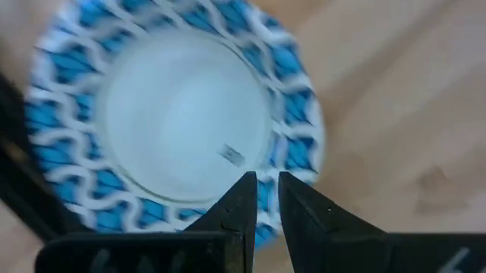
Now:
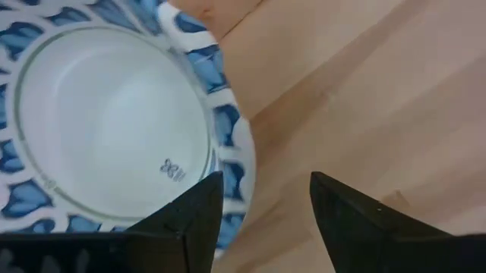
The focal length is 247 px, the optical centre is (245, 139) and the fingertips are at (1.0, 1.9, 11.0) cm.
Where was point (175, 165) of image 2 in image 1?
[234, 150]
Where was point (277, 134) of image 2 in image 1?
[333, 113]
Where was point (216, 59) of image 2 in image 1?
[295, 51]
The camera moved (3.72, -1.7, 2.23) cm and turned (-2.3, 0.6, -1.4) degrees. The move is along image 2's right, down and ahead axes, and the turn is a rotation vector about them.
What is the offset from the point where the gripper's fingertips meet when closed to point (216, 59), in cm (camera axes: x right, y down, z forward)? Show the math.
Same point in image 1: (295, 51)
Lens distortion: small
Corrected for the turn = (295, 51) rotated by (2.3, -0.6, 1.4) degrees = (295, 41)
Shift in x = 295 - 216 = 79 px
Pixels from centre = 295 - 245 = 50 px
Depth = (focal length × move right - pixels from centre × move ahead) / shift = (247 × 3.72 - 50 × 2.23) / 79 = (918.84 - 111.5) / 79 = 807.34 / 79 = 10.2 cm
Right of the camera = (x - centre x) × depth / focal length = (216 - 245) × 10.2 / 247 = -1.2 cm
Down from the camera = (y - centre y) × depth / focal length = (59 - 139) × 10.2 / 247 = -3.3 cm
From the fingertips = (right, down, depth) - fingertips = (-1.2, -3.3, 10.2) - (1.0, 1.9, 11.0) = (-2.2, -5.2, -0.8) cm
If I closed now, would that point be between the fingertips? no
